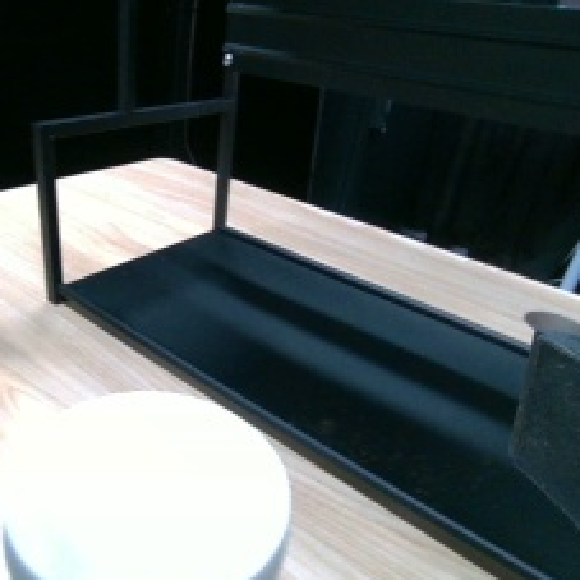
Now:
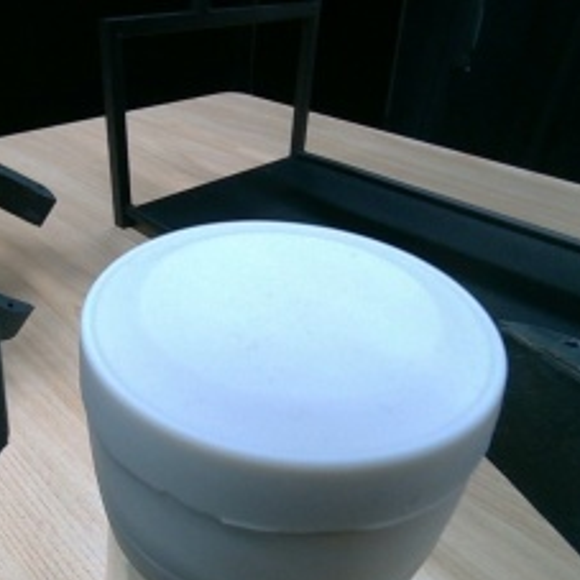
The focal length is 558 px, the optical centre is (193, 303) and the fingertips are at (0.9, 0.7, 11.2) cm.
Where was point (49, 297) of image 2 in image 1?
out of view
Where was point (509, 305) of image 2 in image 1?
[393, 379]
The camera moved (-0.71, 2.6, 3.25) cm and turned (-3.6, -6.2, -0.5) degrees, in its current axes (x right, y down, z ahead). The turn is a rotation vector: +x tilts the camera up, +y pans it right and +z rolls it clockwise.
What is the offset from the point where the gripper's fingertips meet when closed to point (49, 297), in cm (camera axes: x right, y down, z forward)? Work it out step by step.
Match in image 1: out of view, so can't triangulate
Depth ≈ 32.6 cm
Right of the camera = (x - centre x) × depth / focal length = (49 - 193) × 32.6 / 558 = -8.4 cm
Down from the camera = (y - centre y) × depth / focal length = (297 - 303) × 32.6 / 558 = -0.4 cm
From the fingertips = (right, down, depth) - fingertips = (-8.4, -0.4, 32.6) - (0.9, 0.7, 11.2) = (-9.3, -1.1, 21.4) cm
Would closing now pinch that exact spot? no
